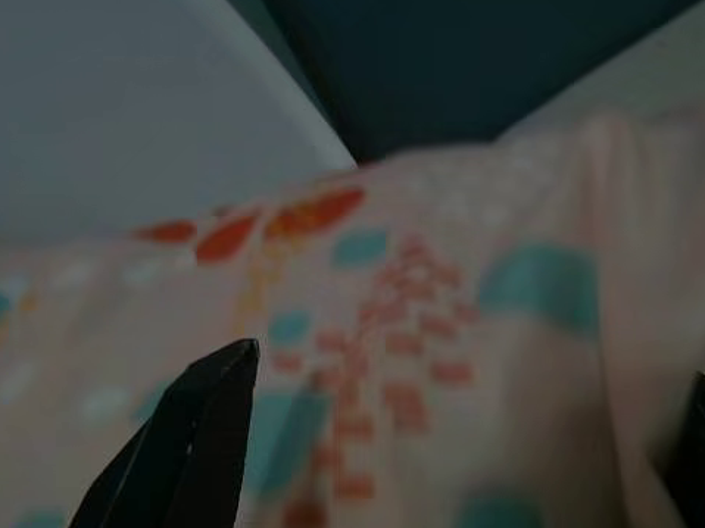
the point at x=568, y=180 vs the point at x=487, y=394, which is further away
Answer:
The point at x=568, y=180.
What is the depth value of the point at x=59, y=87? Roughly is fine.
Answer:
About 15 inches.
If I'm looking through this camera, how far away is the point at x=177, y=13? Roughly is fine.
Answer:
About 14 inches.
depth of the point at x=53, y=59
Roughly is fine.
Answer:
About 15 inches.
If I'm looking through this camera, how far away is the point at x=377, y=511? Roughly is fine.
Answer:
About 5 inches.
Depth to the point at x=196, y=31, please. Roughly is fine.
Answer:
About 14 inches.
